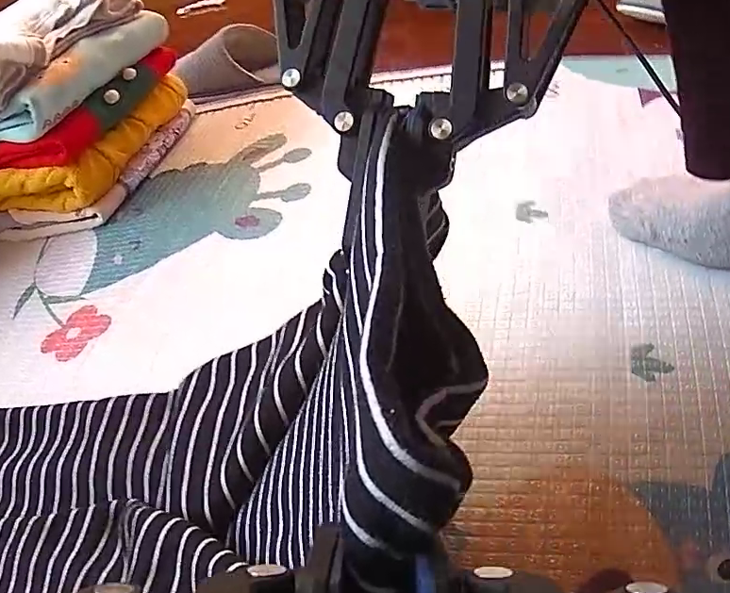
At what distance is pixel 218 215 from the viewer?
0.559 m

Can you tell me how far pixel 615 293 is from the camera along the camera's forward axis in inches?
14.86

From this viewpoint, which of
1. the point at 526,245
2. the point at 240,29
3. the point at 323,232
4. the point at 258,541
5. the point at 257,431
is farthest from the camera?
the point at 240,29

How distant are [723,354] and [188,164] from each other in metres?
0.505

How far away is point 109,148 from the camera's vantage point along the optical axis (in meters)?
0.599

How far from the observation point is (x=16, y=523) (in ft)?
1.069

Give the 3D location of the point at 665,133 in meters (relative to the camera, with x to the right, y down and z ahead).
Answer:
(0.229, -0.130, 0.498)

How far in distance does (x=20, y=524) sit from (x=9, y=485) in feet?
0.107

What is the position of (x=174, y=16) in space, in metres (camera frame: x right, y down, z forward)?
(-0.372, -0.557, 1.272)

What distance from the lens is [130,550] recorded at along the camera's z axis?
0.969 feet

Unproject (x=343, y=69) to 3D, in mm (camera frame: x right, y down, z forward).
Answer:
(-7, -79, 235)

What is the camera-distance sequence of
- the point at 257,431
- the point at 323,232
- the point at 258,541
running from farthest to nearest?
1. the point at 323,232
2. the point at 257,431
3. the point at 258,541

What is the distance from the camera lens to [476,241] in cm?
44.4

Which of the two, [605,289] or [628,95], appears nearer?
[605,289]

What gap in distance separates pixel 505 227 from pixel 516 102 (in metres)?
0.234

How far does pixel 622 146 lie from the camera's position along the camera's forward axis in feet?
1.622

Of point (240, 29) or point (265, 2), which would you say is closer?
point (240, 29)

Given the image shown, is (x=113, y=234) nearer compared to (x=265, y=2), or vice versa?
(x=113, y=234)

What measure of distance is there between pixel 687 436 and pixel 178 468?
24.1 centimetres

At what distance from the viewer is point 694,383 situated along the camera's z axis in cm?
31.6

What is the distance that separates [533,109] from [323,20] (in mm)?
82

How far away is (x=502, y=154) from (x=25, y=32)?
1.443ft

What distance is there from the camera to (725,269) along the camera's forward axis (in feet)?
1.215
